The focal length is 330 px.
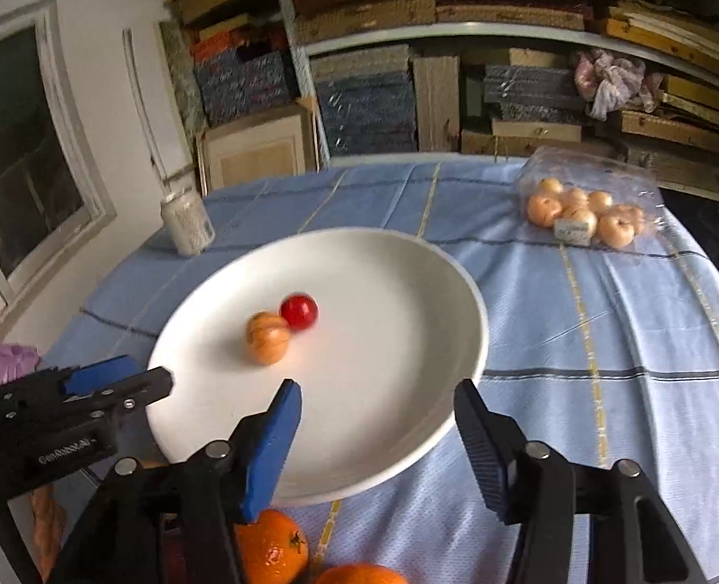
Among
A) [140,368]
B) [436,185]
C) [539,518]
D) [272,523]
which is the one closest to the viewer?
[539,518]

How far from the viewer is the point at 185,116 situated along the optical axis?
127.1cm

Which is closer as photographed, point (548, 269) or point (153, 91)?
point (548, 269)

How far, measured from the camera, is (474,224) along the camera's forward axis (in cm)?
34.8

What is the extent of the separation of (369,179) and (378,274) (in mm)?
264

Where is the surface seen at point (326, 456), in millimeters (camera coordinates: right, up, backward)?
(-20, -95, -172)

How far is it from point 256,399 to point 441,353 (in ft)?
0.434

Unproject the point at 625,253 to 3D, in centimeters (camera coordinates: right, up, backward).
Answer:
(28.0, 4.4, -26.1)

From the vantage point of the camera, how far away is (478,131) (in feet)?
3.522

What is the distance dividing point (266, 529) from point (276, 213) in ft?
1.408

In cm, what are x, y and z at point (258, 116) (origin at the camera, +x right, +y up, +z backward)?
(-44.4, 75.7, -122.5)

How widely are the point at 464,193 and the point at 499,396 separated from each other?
0.986 feet

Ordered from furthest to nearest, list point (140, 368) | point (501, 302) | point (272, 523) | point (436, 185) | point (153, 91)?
point (153, 91) → point (436, 185) → point (140, 368) → point (501, 302) → point (272, 523)

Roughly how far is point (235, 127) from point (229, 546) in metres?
1.542

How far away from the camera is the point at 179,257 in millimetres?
437

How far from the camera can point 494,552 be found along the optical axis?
0.115 m

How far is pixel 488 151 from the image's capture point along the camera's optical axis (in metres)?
1.071

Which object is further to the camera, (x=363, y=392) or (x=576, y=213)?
(x=576, y=213)

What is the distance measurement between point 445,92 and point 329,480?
4.136 feet

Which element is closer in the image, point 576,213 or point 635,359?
point 635,359

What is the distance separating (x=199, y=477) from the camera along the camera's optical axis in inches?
2.46

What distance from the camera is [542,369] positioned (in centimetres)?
19.3

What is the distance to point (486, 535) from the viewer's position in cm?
12.4
